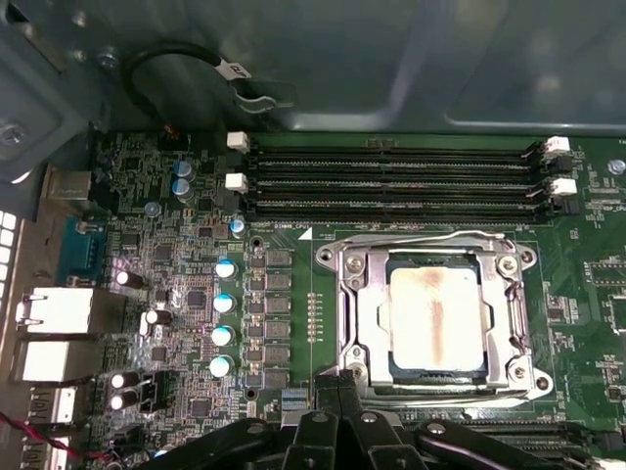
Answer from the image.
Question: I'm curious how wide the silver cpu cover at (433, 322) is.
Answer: about 8.3cm

